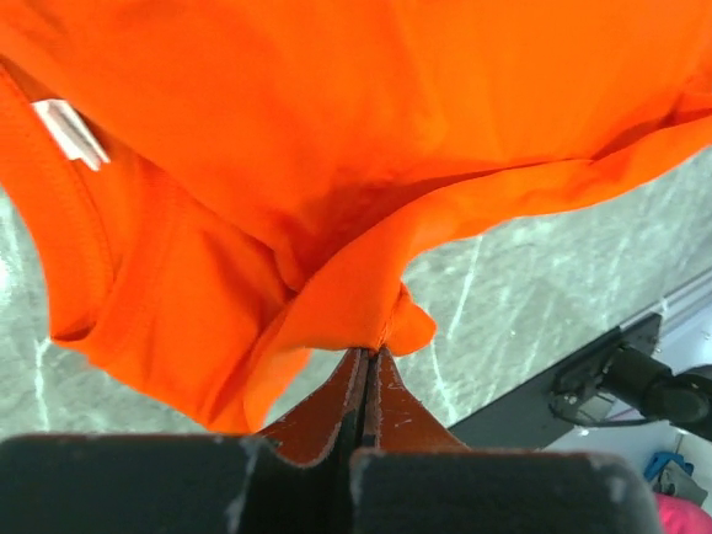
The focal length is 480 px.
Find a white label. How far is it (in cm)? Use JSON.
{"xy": [71, 132], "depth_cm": 20.3}
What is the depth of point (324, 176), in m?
0.277
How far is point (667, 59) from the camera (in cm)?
41.0
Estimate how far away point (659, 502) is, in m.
0.805
